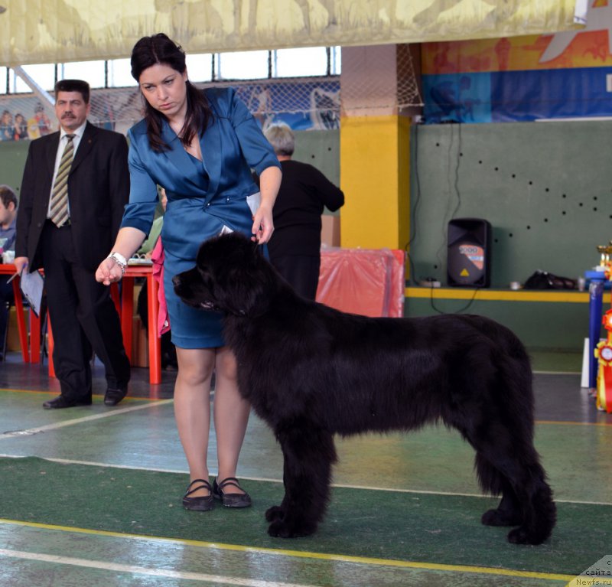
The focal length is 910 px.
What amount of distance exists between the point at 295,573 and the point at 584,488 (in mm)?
1694

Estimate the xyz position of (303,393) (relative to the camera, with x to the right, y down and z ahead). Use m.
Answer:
(-0.01, 0.35, 3.15)

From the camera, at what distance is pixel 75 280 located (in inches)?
239

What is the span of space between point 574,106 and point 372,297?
325cm

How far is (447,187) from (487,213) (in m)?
0.55

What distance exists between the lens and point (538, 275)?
32.1 ft

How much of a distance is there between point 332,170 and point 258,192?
7.38 metres

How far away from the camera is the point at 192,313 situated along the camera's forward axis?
3.51 metres

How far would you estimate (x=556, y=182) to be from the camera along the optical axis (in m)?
10.1

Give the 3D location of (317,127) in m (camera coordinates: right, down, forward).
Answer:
(0.14, -2.16, 11.89)

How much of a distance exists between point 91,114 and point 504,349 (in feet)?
37.3

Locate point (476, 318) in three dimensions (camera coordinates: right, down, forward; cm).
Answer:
(61, 9, 326)

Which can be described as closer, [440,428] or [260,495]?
[260,495]

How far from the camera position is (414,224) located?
1066 cm

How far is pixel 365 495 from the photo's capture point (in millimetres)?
3789

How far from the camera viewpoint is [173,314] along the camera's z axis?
11.7 feet

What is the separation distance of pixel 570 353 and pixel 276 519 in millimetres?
6544

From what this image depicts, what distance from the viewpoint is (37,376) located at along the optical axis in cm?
752

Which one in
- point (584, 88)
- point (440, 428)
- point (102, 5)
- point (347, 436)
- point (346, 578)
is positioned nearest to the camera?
point (346, 578)

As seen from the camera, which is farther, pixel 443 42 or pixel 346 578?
pixel 443 42

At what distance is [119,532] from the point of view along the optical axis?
3262mm

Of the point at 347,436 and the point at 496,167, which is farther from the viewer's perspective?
the point at 496,167

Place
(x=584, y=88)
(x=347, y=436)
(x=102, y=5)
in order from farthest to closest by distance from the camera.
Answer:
(x=584, y=88) → (x=102, y=5) → (x=347, y=436)
